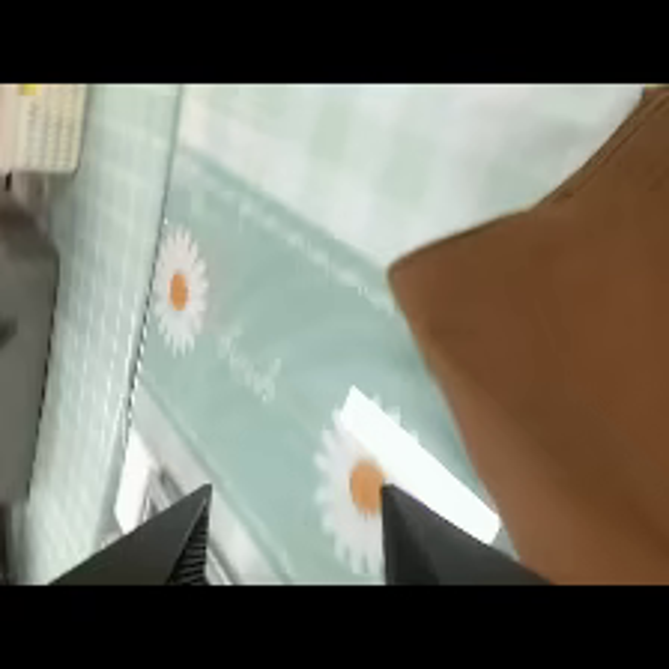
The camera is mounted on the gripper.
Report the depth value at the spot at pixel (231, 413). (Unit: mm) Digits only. 581
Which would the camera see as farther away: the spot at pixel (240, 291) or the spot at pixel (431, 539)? spot at pixel (240, 291)
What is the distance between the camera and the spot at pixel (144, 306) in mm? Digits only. 727
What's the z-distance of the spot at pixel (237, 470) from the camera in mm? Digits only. 580
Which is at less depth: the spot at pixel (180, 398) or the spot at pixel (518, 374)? spot at pixel (518, 374)
